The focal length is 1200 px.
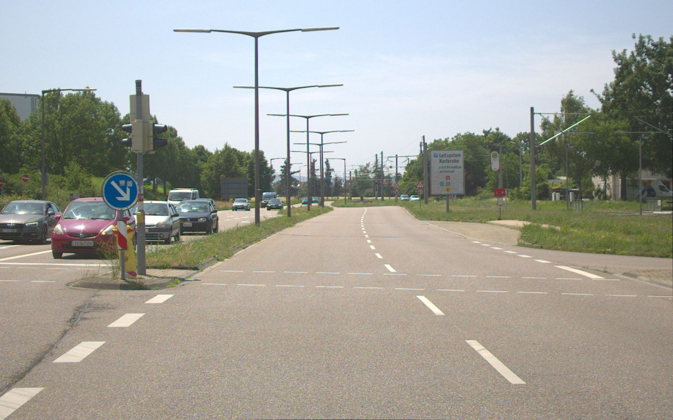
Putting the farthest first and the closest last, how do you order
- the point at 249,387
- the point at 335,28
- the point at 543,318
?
the point at 335,28 → the point at 543,318 → the point at 249,387

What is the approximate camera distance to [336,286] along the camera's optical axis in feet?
66.8

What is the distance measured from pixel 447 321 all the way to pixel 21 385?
654 cm

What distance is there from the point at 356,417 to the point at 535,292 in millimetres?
11777

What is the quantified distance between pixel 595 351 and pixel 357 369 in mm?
2762

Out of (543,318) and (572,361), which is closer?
(572,361)

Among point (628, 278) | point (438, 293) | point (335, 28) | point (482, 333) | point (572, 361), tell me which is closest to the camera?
point (572, 361)

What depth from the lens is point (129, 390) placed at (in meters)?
9.44

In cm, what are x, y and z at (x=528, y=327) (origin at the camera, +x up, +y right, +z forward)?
(-142, 229, 1414)

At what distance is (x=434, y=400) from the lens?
29.8ft

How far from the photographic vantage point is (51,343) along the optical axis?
1238 centimetres

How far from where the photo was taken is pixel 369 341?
12605 millimetres

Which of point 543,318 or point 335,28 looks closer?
point 543,318

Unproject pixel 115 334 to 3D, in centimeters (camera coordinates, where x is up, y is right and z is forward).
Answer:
(-140, -240, 1315)

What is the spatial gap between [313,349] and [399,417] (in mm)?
3705

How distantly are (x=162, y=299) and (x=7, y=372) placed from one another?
23.2 feet

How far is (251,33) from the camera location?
2111 inches

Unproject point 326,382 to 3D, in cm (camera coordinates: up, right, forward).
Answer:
(-144, -7, 984)

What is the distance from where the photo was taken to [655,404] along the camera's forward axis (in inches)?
353

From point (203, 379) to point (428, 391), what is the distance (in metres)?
1.93

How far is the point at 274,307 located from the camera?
53.9 feet

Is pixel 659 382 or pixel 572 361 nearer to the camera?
pixel 659 382

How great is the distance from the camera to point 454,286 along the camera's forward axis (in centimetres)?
2064
